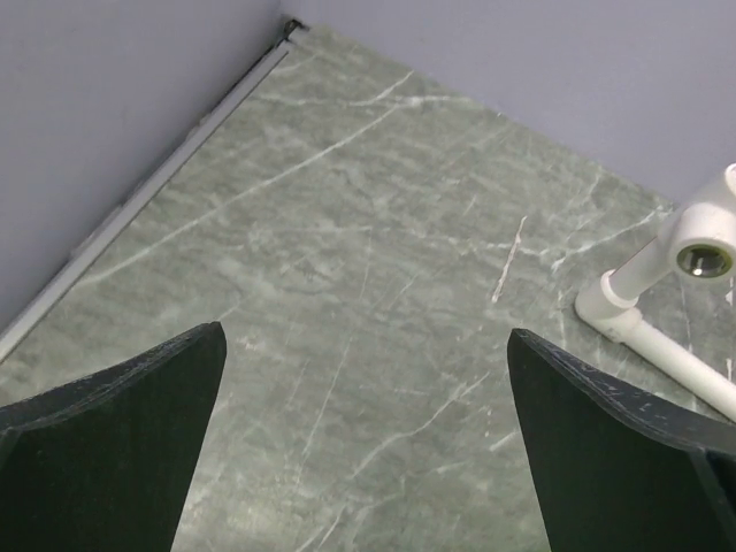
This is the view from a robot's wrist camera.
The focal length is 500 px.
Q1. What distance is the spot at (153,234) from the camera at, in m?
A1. 0.374 meters

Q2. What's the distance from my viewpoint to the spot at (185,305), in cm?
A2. 35.3 centimeters

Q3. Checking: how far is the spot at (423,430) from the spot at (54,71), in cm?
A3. 31.9 centimeters

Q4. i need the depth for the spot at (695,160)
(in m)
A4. 0.480 meters

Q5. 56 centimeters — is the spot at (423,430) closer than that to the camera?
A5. yep

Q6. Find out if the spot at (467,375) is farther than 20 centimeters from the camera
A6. yep

